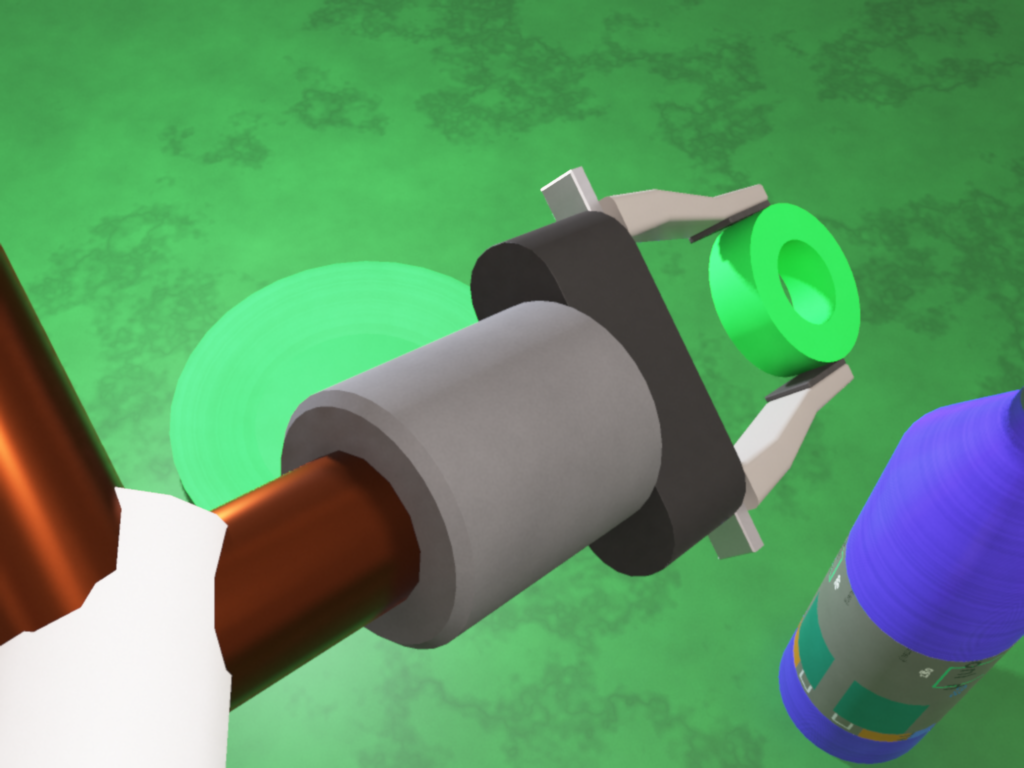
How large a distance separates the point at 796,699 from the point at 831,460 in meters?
0.18

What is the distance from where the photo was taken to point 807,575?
70.3 cm

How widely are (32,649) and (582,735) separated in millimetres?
483

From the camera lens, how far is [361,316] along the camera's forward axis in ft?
2.64

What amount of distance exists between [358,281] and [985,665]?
0.48 m

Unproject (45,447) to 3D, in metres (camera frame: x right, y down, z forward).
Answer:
(-0.086, 0.012, 0.210)

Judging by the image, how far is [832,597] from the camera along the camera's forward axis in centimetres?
55.7

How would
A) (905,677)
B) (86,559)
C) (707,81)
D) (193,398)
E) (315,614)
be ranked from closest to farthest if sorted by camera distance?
(86,559)
(315,614)
(905,677)
(193,398)
(707,81)

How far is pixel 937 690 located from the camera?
540mm

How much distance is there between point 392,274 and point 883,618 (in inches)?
17.02

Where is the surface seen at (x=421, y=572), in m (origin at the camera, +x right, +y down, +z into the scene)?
(-0.021, 0.044, 0.264)

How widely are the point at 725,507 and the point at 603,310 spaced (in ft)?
0.23

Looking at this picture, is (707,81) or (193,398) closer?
(193,398)

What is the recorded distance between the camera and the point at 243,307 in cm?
79.1

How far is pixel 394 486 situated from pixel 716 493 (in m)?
0.11

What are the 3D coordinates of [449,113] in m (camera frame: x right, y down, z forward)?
(-0.051, -0.222, 0.935)

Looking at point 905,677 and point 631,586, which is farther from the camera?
point 631,586

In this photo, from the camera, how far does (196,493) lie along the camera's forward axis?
70.6 centimetres

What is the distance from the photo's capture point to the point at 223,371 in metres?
0.77

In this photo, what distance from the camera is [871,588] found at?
0.51 m

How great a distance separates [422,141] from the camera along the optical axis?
0.92m

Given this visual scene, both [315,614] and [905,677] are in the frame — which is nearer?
[315,614]

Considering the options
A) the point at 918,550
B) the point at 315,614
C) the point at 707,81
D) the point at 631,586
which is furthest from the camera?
the point at 707,81
